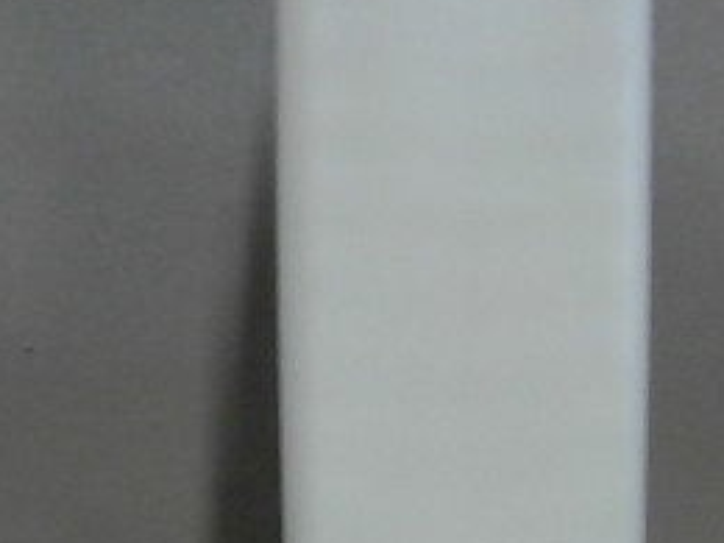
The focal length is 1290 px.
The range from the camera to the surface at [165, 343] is 26.5 centimeters.
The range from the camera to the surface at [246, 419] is 26.3 centimeters.
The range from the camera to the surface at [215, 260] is 26.6 centimeters.
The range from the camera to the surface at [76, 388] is 26.4 centimeters.
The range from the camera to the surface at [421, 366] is 12.3 centimeters.
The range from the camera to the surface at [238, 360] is 26.4 centimeters.
